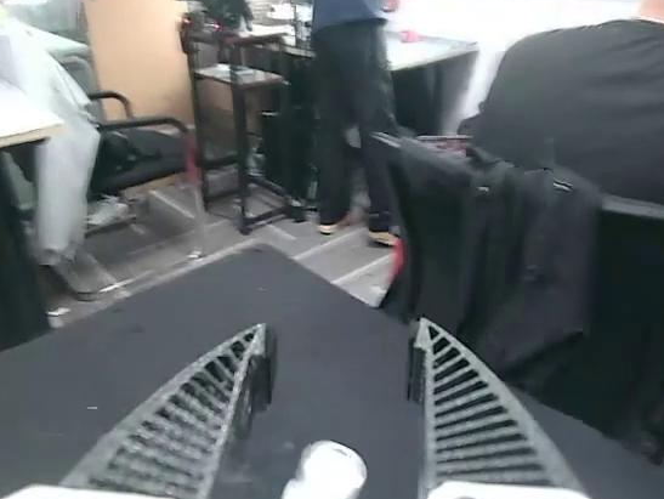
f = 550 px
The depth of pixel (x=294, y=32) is 2.239 meters.
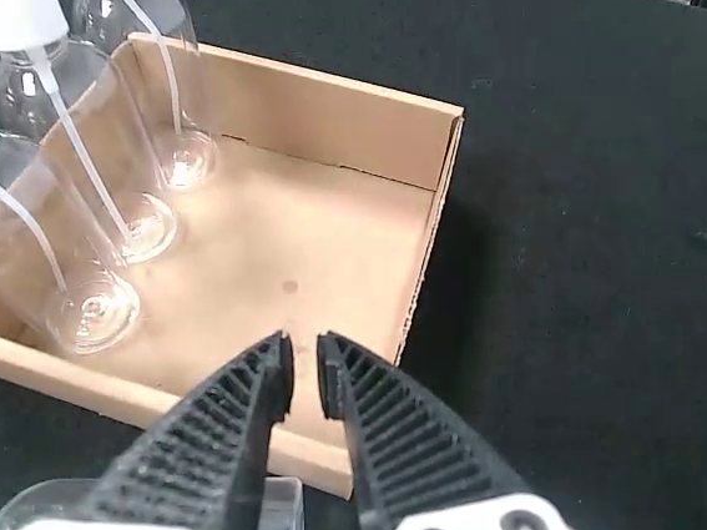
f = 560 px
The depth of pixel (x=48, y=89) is 0.171 meters.
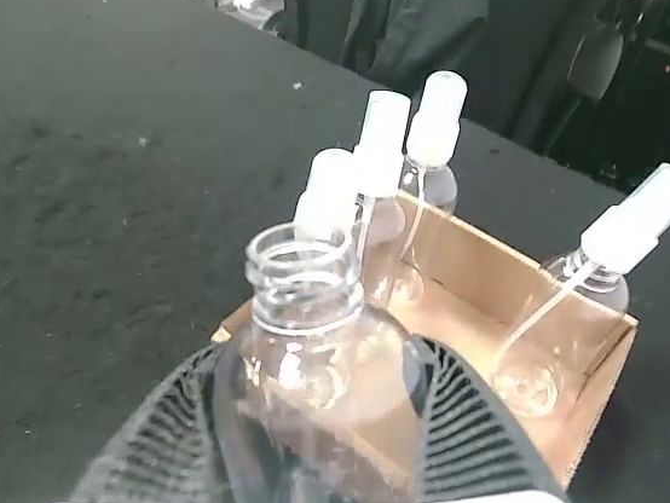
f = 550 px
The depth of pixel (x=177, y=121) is 0.415 meters.
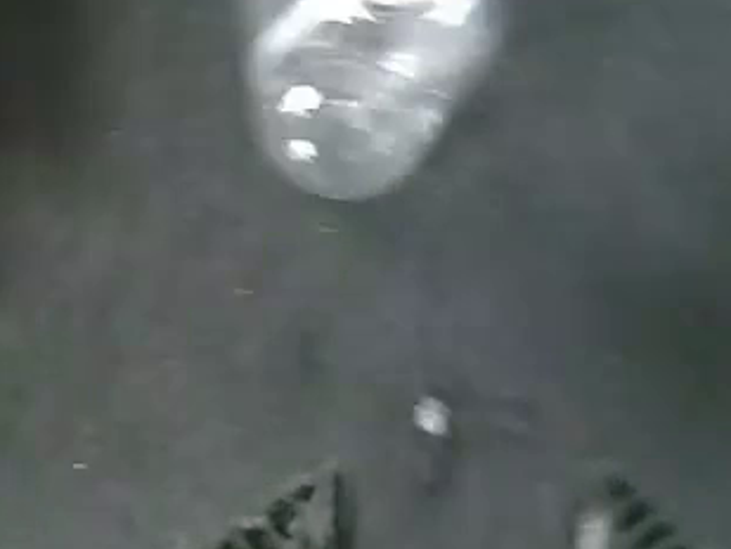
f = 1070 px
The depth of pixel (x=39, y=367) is 0.241 meters.
